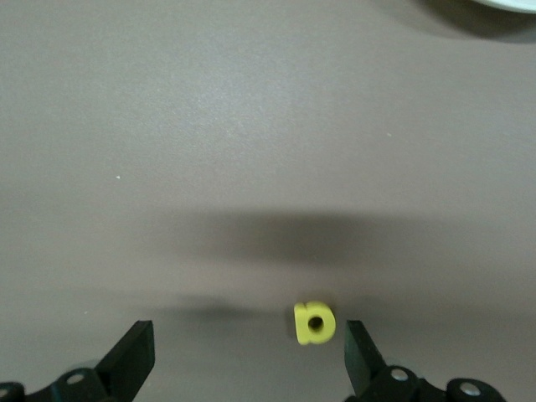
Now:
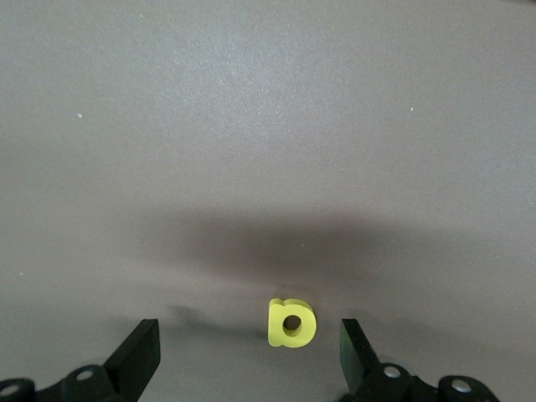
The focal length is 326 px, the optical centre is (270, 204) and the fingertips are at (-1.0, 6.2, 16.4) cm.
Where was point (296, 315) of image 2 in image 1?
[318, 316]
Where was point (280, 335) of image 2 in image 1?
[307, 334]
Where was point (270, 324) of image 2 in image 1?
[297, 326]
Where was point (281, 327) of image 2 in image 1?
[307, 327]
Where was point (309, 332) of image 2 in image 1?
[330, 329]
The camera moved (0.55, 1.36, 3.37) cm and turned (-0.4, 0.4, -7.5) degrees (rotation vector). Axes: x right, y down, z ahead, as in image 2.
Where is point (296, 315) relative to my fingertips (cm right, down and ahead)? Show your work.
In image 1: (318, 316)
Lens distortion: small
With the camera's turn undone = (318, 316) rotated by (0.4, -0.4, 7.5) degrees = (301, 319)
Parallax in x = 301 − 296 = 5 px, too small to triangulate
Estimated depth ≈ 16.6 cm
Right of the camera = (x − centre x) × depth / focal length = (296 − 270) × 16.6 / 326 = 1.3 cm
Down from the camera = (y − centre y) × depth / focal length = (315 − 204) × 16.6 / 326 = 5.7 cm
Offset = (right, down, depth) − fingertips = (1.3, 5.7, 16.6) − (-1.0, 6.2, 16.4) = (2.3, -0.5, 0.2) cm
Between the fingers? maybe
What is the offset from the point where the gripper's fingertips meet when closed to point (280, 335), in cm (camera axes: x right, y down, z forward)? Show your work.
In image 1: (307, 334)
Lens distortion: small
With the camera's turn undone = (307, 334) rotated by (0.4, -0.4, 7.5) degrees = (288, 335)
Parallax in x = 288 − 280 = 8 px, too small to triangulate
Estimated depth ≈ 16.8 cm
Right of the camera = (x − centre x) × depth / focal length = (280 − 270) × 16.8 / 326 = 0.5 cm
Down from the camera = (y − centre y) × depth / focal length = (335 − 204) × 16.8 / 326 = 6.8 cm
Offset = (right, down, depth) − fingertips = (0.5, 6.8, 16.8) − (-1.0, 6.2, 16.4) = (1.5, 0.6, 0.4) cm
Between the fingers? yes
